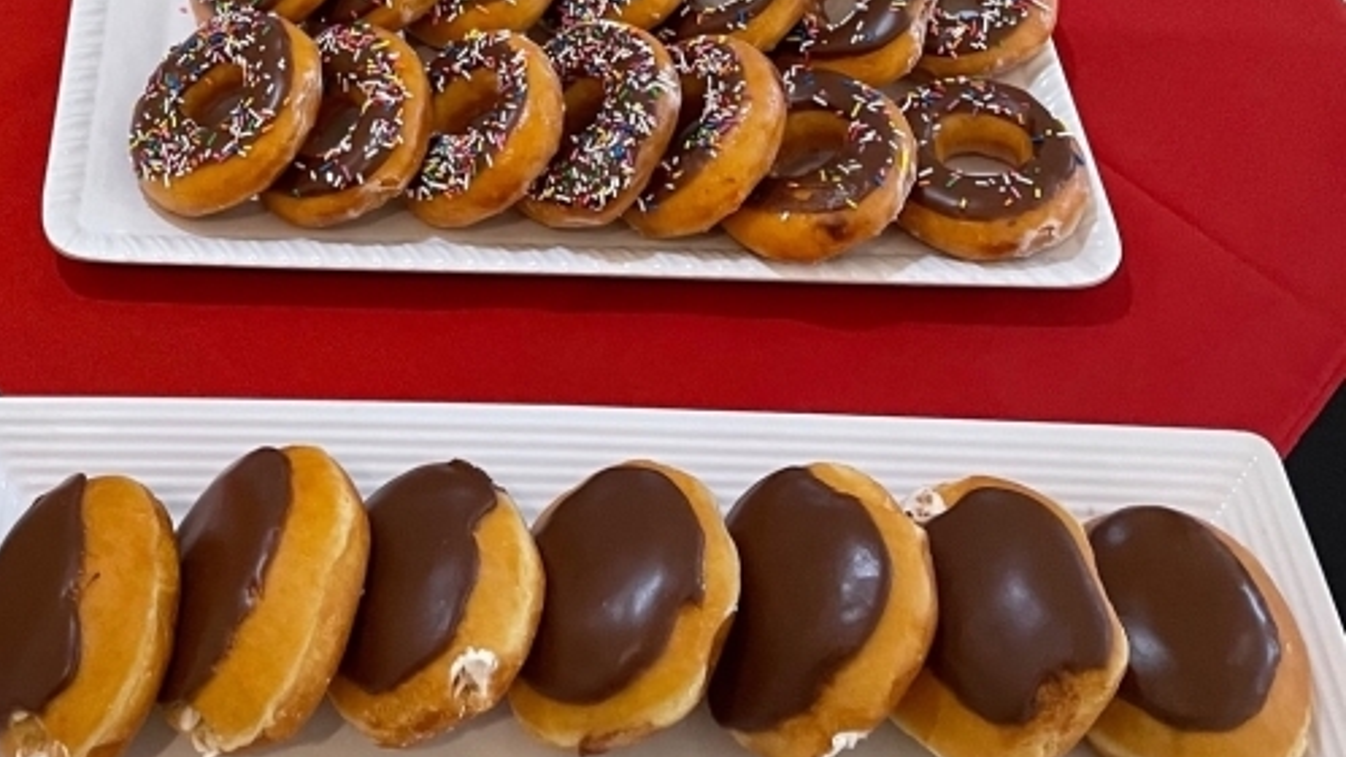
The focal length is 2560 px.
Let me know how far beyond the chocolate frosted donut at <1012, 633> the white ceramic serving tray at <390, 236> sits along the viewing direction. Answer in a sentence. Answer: Compared with the chocolate frosted donut at <1012, 633>, the white ceramic serving tray at <390, 236> is farther from the lens by 17.8 centimeters.
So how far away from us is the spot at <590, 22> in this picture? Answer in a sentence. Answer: Relative to the camera, the spot at <590, 22> sits at a depth of 116.5 centimeters.
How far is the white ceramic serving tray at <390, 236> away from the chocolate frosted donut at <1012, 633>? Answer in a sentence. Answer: The estimated distance from the chocolate frosted donut at <1012, 633> to the white ceramic serving tray at <390, 236> is 32.5 centimeters.
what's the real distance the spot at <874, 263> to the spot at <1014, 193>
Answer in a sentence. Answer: The distance separating the spot at <874, 263> and the spot at <1014, 193> is roughly 6.8 centimeters.
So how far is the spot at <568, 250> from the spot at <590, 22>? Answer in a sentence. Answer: Going straight from the spot at <568, 250> to the spot at <590, 22> covers 11.0 centimeters.
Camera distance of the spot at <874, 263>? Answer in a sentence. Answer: The estimated depth of the spot at <874, 263> from the camera is 112.0 centimeters.
